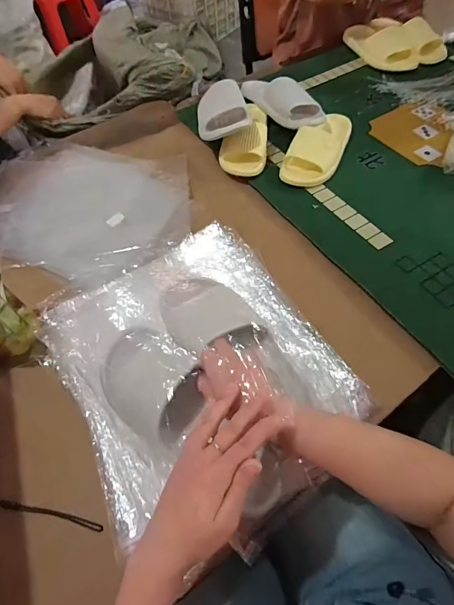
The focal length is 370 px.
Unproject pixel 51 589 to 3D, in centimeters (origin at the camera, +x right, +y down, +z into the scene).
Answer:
(-21.3, 34.9, 44.5)

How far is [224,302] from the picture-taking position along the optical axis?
0.475m

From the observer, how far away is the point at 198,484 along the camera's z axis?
0.318 metres

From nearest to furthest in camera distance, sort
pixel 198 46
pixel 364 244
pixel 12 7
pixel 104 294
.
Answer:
pixel 104 294 → pixel 364 244 → pixel 12 7 → pixel 198 46

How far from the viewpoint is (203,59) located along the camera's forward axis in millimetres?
2122

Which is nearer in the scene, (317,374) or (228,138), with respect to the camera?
(317,374)

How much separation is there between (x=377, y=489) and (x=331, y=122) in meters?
0.771

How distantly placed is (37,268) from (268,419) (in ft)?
1.787

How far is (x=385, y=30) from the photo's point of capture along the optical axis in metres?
1.028

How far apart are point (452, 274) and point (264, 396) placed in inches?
17.46

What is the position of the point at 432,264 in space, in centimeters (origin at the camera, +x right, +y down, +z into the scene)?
(35.2, -6.5, 62.5)

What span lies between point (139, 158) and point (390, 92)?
671 millimetres

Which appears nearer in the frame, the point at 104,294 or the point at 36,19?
the point at 104,294

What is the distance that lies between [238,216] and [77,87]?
0.714 meters

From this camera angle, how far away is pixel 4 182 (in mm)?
856

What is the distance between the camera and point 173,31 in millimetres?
2061

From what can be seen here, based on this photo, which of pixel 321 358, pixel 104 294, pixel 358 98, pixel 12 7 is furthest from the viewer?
pixel 12 7

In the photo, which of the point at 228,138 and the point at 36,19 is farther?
the point at 36,19

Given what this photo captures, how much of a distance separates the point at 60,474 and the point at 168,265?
0.358 meters

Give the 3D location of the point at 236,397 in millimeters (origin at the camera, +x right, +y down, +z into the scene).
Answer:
(10, 100, 385)

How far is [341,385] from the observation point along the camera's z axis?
0.492 m

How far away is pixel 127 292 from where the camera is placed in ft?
1.941

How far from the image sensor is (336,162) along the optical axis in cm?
77.2
